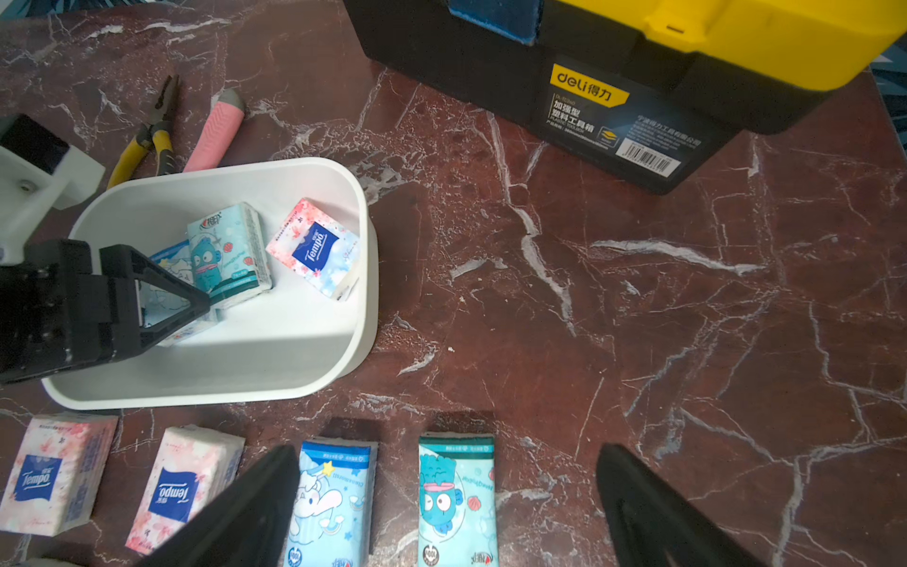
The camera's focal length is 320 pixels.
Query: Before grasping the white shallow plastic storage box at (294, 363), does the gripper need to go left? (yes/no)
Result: Yes.
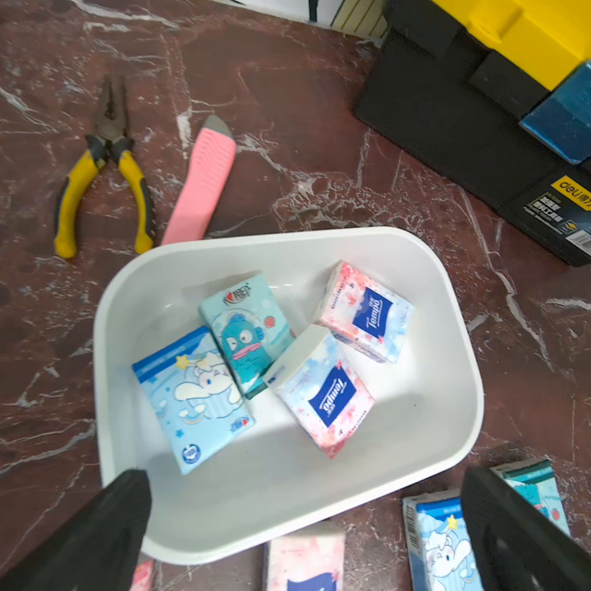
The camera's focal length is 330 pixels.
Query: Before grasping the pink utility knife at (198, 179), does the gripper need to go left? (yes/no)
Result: Yes.
